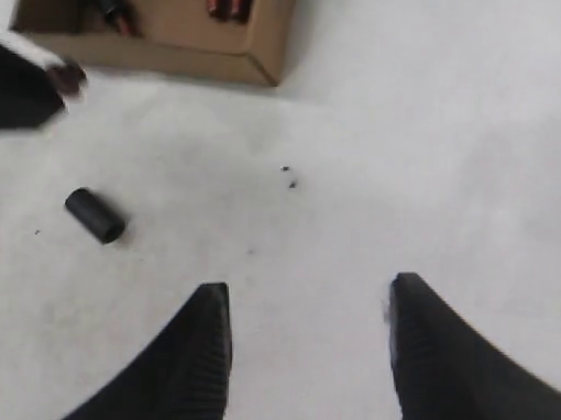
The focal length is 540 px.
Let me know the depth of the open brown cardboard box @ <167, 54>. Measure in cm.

29.3

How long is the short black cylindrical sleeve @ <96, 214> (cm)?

4.0

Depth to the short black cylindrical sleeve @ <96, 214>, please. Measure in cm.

31.9

